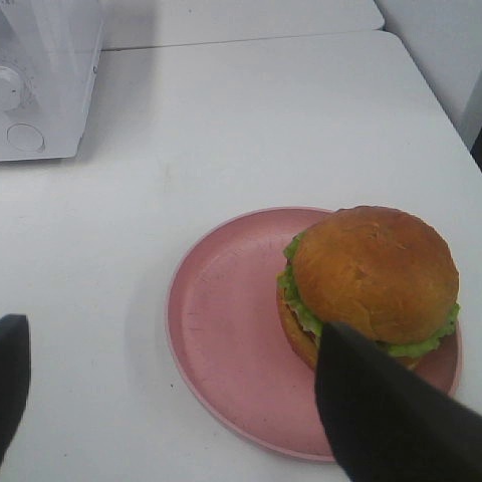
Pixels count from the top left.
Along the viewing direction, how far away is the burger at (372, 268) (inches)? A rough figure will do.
Approximately 12 in.

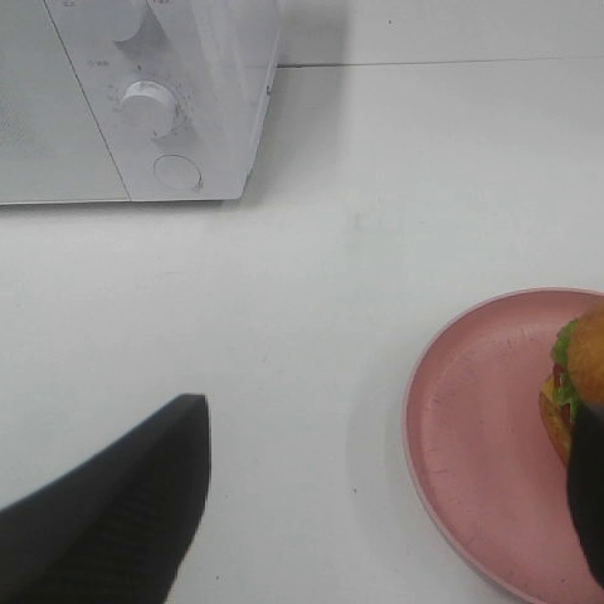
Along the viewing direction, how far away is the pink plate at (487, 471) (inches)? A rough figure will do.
Approximately 14 in.

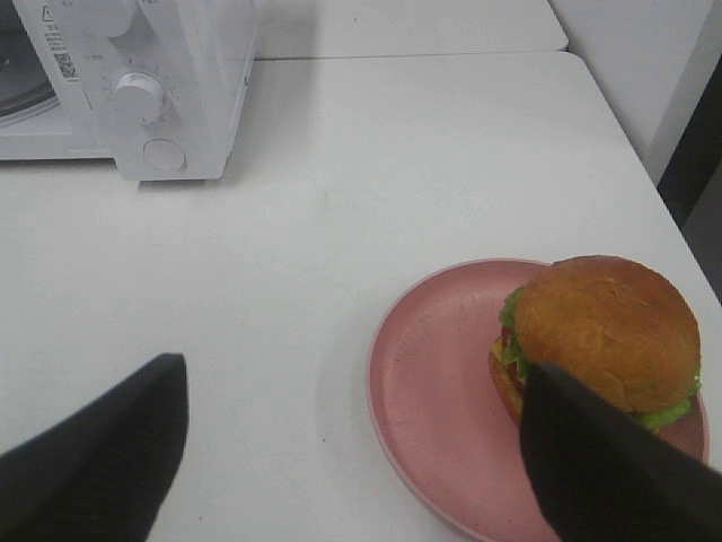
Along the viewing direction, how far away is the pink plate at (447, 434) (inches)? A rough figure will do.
Approximately 14 in.

